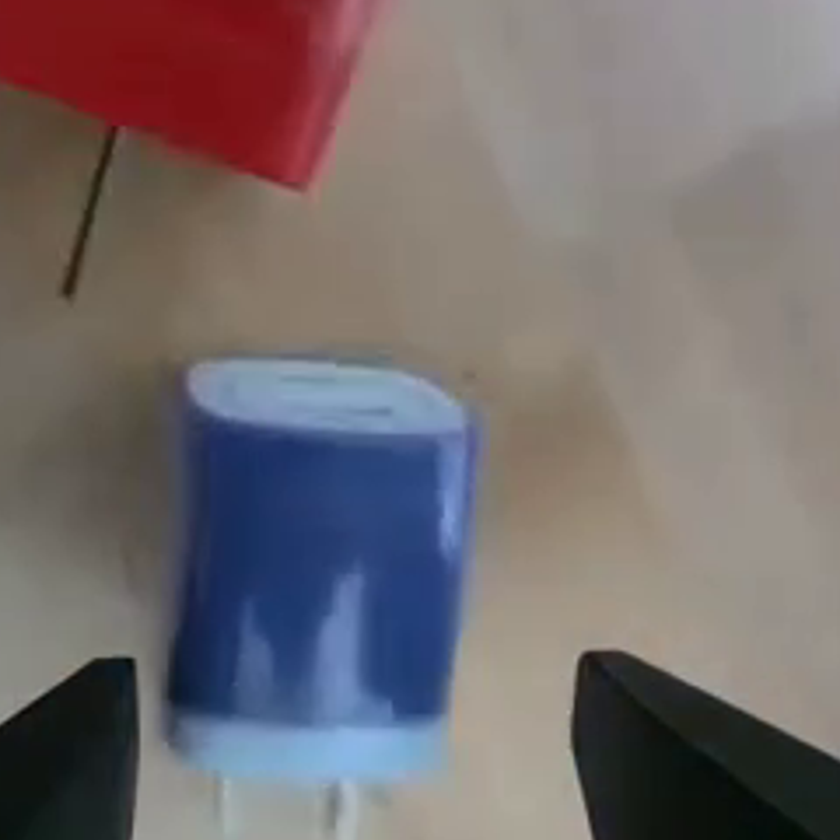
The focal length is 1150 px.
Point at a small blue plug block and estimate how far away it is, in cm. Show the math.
Location: (323, 561)
Opposite edges: (181, 591), (464, 607)
Size in pixels = √((464 - 181)² + (607 - 591)²) = 283 px
Real size ≈ 2.6 cm
Depth = focal length · real size / size in pixels = 1150 · 2.6 / 283 = 10.6 cm
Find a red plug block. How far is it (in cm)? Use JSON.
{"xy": [78, 29], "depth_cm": 8.4}
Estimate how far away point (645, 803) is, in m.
0.090
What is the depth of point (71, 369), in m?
0.120
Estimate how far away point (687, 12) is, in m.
0.114
